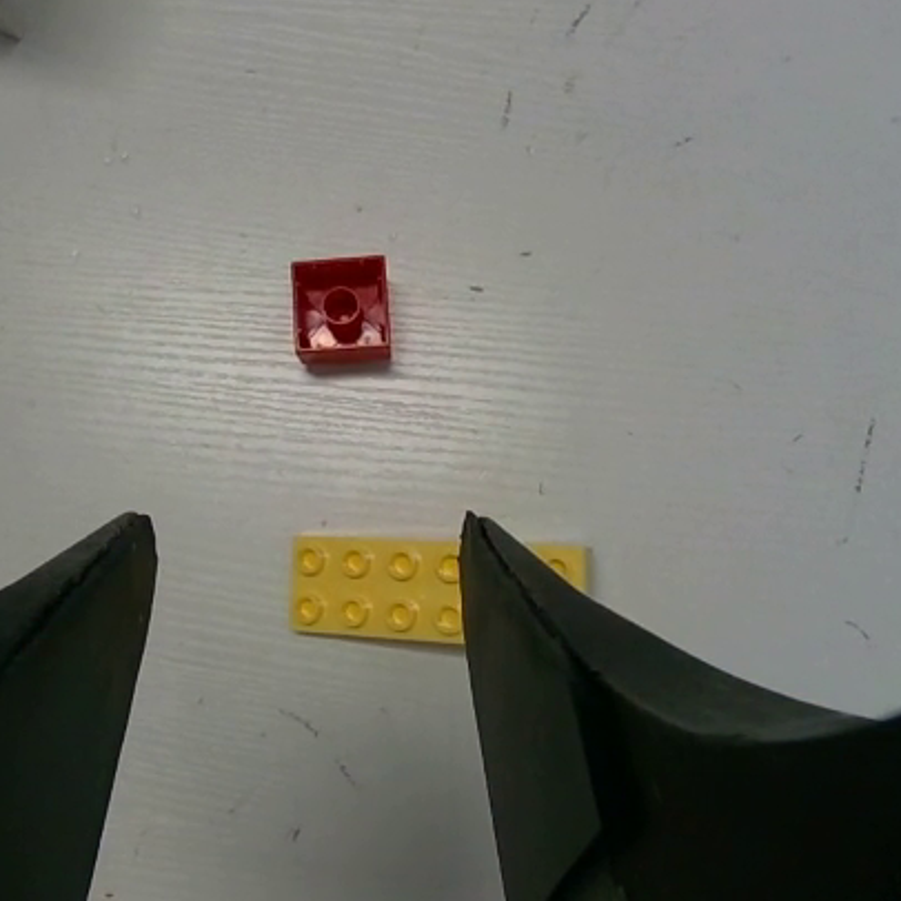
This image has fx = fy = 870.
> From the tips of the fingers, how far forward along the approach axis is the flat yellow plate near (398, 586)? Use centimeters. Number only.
5.8
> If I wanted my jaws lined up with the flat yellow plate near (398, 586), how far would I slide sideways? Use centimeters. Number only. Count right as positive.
2.4
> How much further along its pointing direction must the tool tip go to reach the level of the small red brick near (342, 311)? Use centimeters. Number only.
14.2
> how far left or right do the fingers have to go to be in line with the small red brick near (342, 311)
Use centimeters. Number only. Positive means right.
0.5
